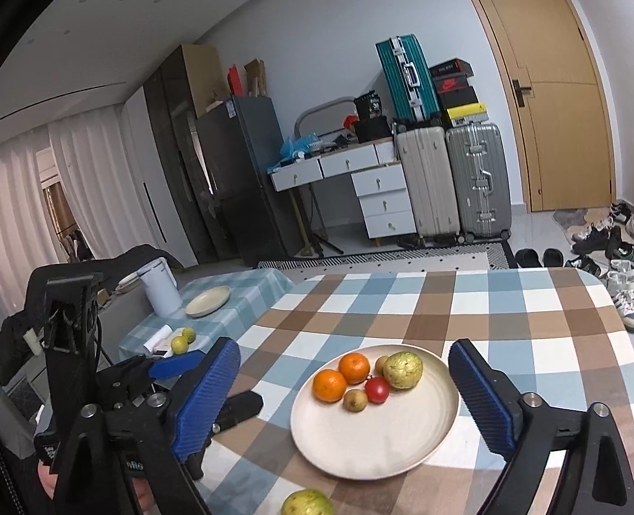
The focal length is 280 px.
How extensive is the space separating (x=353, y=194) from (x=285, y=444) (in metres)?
2.259

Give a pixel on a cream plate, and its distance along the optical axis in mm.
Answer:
[377, 448], 240 mm

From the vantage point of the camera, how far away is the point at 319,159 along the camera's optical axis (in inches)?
73.26

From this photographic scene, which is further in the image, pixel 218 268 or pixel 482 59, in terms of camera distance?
pixel 218 268

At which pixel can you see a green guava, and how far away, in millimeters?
(402, 369), 288 millimeters

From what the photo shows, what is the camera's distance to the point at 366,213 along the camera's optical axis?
1.910 meters

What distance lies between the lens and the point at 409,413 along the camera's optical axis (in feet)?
0.877

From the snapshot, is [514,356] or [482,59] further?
[482,59]

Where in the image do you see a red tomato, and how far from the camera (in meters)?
[378,389], 0.294 meters

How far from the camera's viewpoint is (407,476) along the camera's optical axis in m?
0.197

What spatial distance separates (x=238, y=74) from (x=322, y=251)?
6.289 ft

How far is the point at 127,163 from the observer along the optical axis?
2933 millimetres

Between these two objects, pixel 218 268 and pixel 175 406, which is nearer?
pixel 175 406

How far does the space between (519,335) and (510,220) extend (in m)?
1.510

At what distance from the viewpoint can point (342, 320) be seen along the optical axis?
1.642 feet

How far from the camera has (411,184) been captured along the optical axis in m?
1.664

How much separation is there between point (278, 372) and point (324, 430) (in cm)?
15.3

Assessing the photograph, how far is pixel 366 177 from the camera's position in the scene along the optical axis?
1778 millimetres

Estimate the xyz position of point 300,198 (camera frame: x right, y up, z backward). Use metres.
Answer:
(-0.149, 0.527, -2.443)

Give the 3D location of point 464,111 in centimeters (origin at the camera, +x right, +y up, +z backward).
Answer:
(90.6, 94.9, -139.7)
